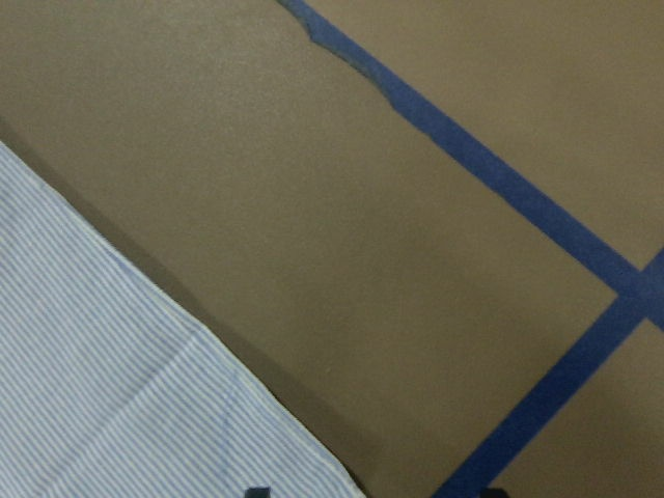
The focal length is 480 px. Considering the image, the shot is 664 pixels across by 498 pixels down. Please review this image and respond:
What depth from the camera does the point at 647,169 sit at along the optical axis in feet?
0.51

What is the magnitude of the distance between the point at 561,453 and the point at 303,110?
14.5cm

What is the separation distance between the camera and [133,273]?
0.18 metres

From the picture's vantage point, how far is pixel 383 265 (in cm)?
16.6

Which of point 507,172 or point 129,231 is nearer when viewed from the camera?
point 507,172

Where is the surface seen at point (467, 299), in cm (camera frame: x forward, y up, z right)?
(16.0, -1.7, 4.5)

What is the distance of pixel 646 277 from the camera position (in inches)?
5.99

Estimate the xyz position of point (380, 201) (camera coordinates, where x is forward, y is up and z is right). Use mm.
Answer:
(169, 16, 17)

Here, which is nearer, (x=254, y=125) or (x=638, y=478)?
(x=638, y=478)

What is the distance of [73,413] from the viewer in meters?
0.17

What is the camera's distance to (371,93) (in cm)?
17.4

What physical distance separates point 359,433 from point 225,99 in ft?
0.43

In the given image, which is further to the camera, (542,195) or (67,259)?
(67,259)

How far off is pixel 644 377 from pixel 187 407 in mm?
150

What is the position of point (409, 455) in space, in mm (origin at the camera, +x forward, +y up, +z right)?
(157, -68, 25)

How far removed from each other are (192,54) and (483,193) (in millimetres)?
124

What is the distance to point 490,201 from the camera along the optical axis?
0.16m

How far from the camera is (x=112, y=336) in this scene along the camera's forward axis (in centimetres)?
17.7

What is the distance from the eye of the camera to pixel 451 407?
6.17 inches

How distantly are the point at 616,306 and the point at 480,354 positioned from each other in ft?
0.15

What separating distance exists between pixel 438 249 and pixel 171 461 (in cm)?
11.8
